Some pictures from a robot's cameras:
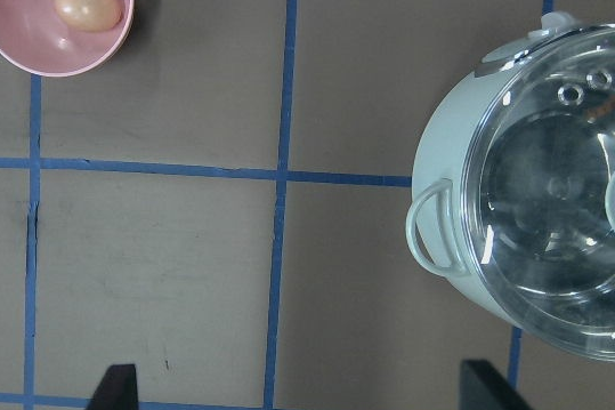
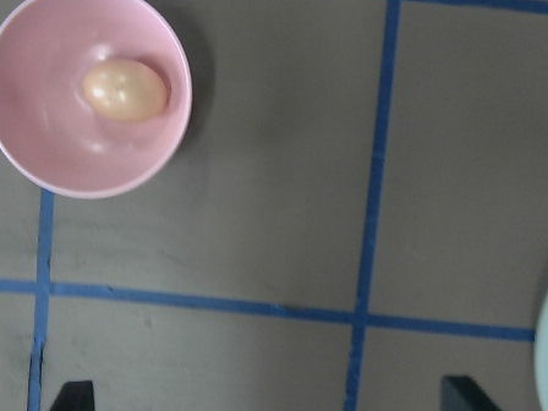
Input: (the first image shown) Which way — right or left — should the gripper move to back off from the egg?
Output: right
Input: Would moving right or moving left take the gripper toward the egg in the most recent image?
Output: left
